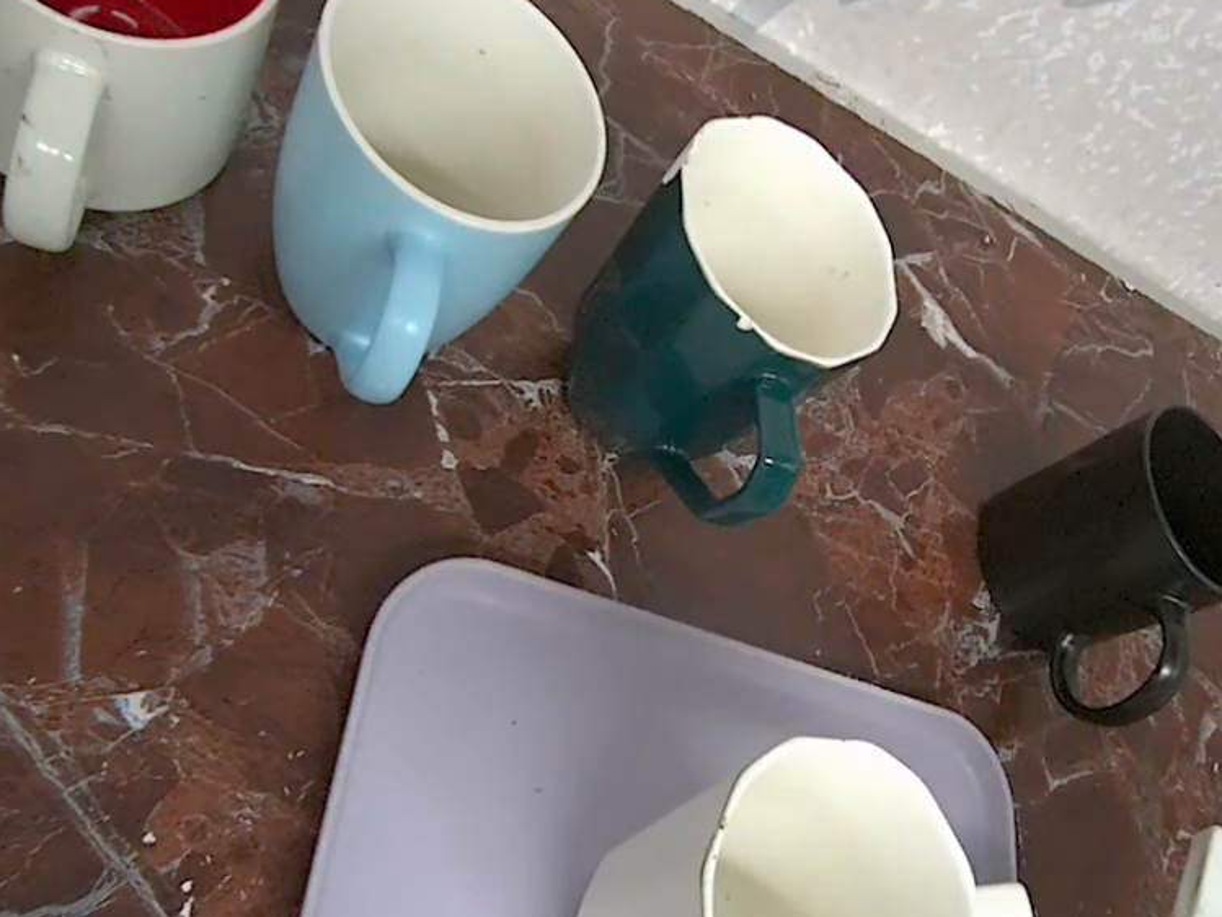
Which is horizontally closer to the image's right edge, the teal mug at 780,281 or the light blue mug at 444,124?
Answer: The teal mug
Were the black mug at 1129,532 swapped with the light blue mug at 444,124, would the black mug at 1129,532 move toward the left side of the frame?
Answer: Yes
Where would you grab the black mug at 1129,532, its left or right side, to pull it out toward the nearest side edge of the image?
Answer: Right
